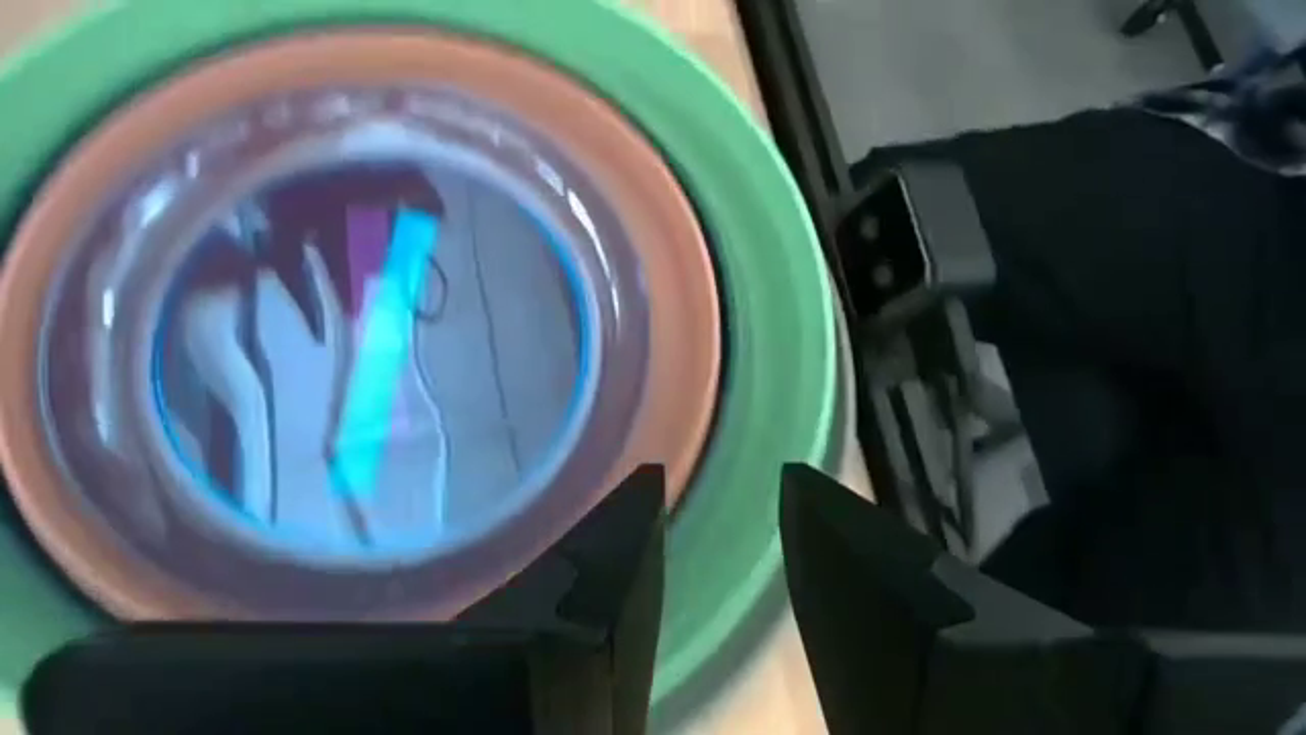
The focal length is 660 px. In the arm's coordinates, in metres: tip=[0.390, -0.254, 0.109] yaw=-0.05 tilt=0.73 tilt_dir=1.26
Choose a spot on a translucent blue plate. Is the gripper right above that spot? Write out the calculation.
Translucent blue plate: at (368, 368)
Going straight down, the gripper lands at: (632, 542)
Offset right in the image ~ -0.077 m
Offset up in the image ~ 0.048 m
Image right, in the arm's axes = (cos(yaw), sin(yaw)) = (cos(-0.05), sin(-0.05)) = (0.999, -0.050)
Image up, in the arm's axes = (-sin(yaw), cos(yaw)) = (0.050, 0.999)
Move = offset right * image right + offset up * image up = -0.077 * (0.999, -0.050) + 0.048 * (0.050, 0.999) = (-0.075, 0.052) m
New position = tip + move = (0.390, -0.254) + (-0.075, 0.052) = (0.315, -0.202) m
Length of the move = sqrt((-0.075)**2 + 0.052**2) = 0.091 m
Lined up (within 0.02 m)? 0.091 >= 0.02, so no
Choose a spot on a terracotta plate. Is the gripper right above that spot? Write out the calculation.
Terracotta plate: at (654, 266)
Going straight down, the gripper lands at: (632, 542)
Offset right in the image ~ 0.005 m
Offset up in the image ~ 0.083 m
Image right, in the arm's axes = (cos(yaw), sin(yaw)) = (cos(-0.05), sin(-0.05)) = (0.999, -0.050)
Image up, in the arm's axes = (-sin(yaw), cos(yaw)) = (0.050, 0.999)
Move = offset right * image right + offset up * image up = 0.005 * (0.999, -0.050) + 0.083 * (0.050, 0.999) = (0.009, 0.083) m
New position = tip + move = (0.390, -0.254) + (0.009, 0.083) = (0.399, -0.171) m
Length of the move = sqrt(0.009**2 + 0.083**2) = 0.083 m
Lined up (within 0.02 m)? 0.083 >= 0.02, so no
